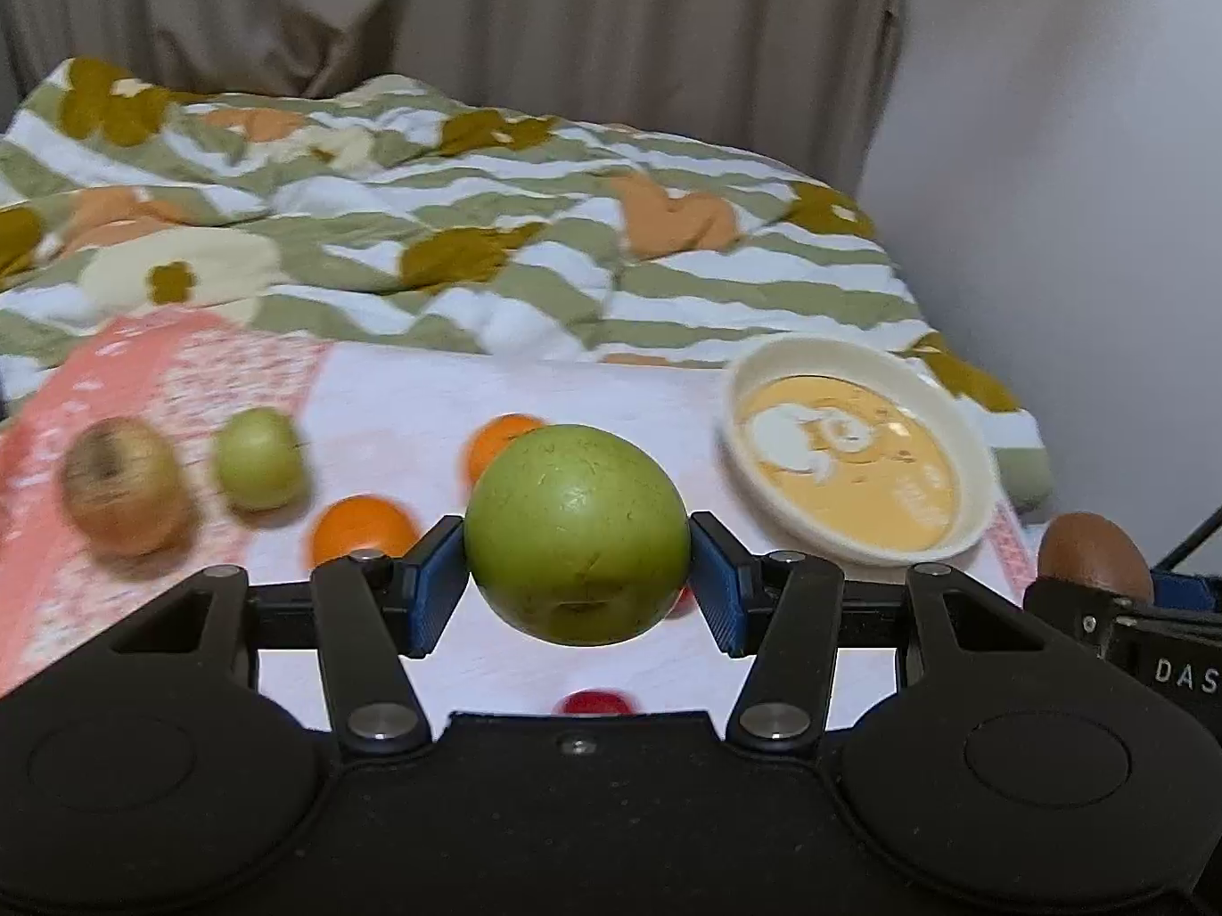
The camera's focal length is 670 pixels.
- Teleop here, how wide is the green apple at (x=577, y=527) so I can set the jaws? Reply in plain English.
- Close to 5cm.
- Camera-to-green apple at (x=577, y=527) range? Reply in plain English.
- Somewhere near 13cm.
